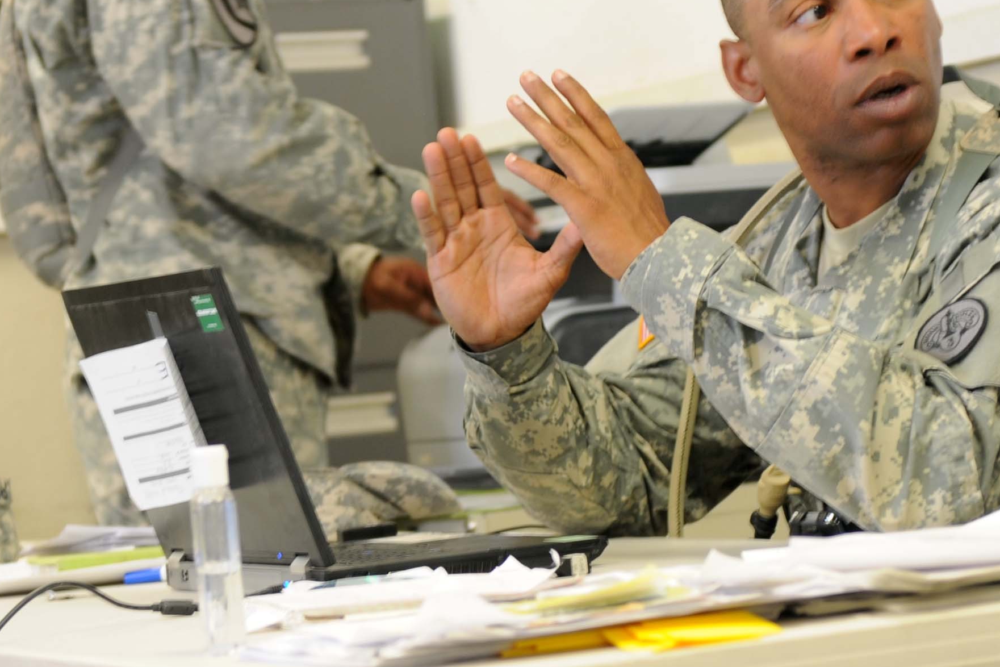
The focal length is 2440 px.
the printer further from lens than the plastic water bottle
Yes.
Now determine: pixel (574, 33) or the laptop computer, which is farther from the camera?
pixel (574, 33)
What is the distance between the camera and pixel (971, 632), in m? Round it.
Approximately 1.4 metres.
Give me the range from the camera to pixel (501, 402). Report lengths in m. Round it.
Roughly 2.1 metres from the viewpoint.
Checking: how far is pixel (412, 651) from my camera right now, in m? Round it.
Maybe 1.4 metres.
Estimate the real-world distance between the plastic water bottle located at (217, 550) and the printer located at (588, 290). Report lengths in m. Round it.
~1.4 metres
